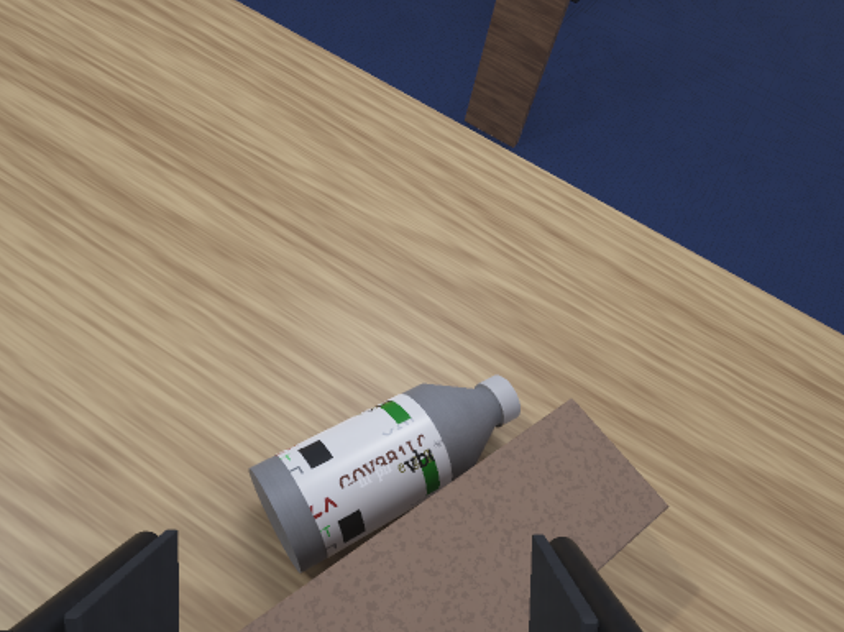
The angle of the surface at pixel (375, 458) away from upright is 81 deg.
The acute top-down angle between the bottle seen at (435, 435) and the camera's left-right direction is 33 deg.
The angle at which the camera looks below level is 54 deg.
